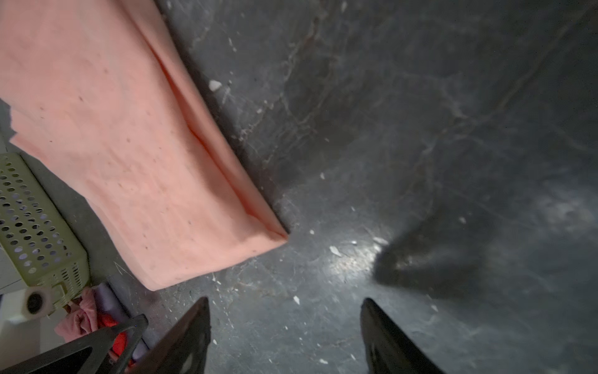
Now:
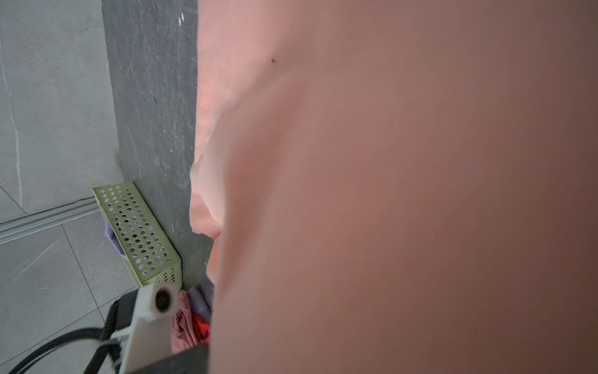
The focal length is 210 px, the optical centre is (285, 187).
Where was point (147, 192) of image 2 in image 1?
[39, 172]
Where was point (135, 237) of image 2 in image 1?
[19, 226]
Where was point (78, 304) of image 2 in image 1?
out of view
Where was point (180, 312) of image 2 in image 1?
[82, 313]
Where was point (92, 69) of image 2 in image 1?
out of view
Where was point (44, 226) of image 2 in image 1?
out of view
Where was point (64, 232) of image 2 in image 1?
out of view
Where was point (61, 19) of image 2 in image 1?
out of view
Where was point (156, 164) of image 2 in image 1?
hidden
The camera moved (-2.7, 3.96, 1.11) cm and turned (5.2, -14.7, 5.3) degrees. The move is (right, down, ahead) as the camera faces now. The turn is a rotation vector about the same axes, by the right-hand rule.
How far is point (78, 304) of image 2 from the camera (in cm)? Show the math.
Same point in image 1: out of view, so can't triangulate
Estimated depth ≈ 56.1 cm
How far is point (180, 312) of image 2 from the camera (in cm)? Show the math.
Same point in image 1: (82, 313)
Lens distortion: small, but non-square pixels can throw off triangulation
Estimated depth ≈ 40.8 cm
